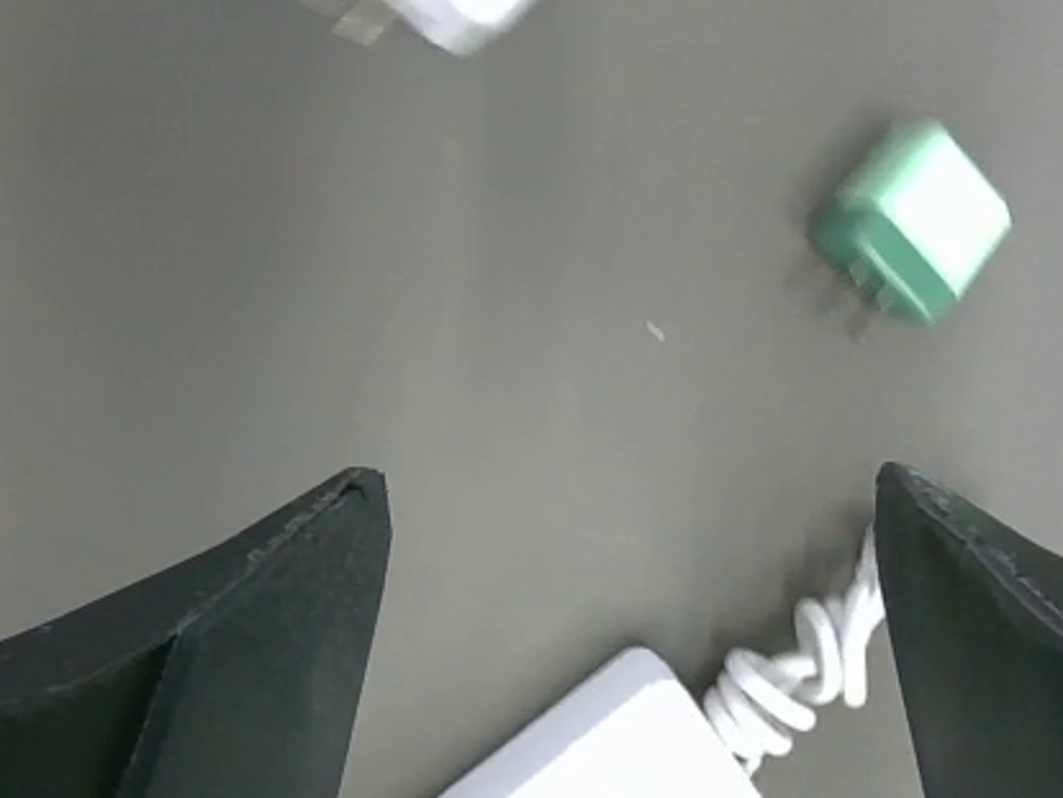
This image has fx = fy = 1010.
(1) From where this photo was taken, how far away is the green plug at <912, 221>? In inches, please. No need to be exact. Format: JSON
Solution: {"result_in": 11}
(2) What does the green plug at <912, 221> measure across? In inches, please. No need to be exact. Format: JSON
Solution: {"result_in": 2}
